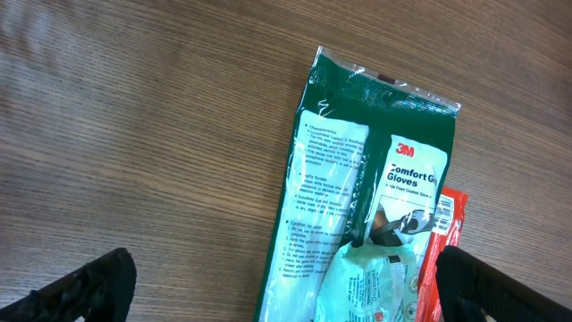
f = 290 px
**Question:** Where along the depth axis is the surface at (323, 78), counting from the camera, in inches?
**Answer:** Looks like 8.1 inches.

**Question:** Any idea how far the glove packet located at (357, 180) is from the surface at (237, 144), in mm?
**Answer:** 90 millimetres or so.

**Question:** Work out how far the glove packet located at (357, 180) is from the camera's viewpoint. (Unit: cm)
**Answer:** It's 21.0 centimetres away.

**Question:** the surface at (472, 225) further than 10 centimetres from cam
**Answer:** Yes

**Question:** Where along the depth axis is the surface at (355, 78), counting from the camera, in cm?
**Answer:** 21.4 centimetres, roughly.

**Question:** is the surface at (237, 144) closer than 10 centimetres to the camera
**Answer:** No

